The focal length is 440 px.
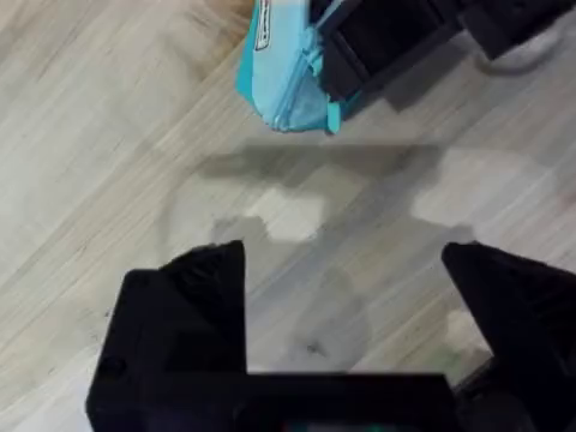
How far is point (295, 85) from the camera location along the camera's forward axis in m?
0.243

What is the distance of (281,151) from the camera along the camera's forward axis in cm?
31.8

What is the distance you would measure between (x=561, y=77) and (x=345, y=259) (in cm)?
18.8

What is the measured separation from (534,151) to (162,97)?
0.263 m

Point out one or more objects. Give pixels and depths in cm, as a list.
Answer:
- bag (280,66): 25.3 cm

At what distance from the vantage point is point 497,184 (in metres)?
0.317

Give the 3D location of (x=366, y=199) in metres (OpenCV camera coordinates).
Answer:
(0.056, -0.012, 0.319)

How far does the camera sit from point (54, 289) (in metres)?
0.328

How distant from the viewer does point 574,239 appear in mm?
319

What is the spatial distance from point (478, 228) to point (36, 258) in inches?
13.01

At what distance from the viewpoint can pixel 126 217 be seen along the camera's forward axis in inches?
12.72

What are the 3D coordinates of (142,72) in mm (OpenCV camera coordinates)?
(-108, -106, 316)

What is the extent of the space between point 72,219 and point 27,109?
0.091 metres

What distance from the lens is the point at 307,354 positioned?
0.328 metres

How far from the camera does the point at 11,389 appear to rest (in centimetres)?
33.4
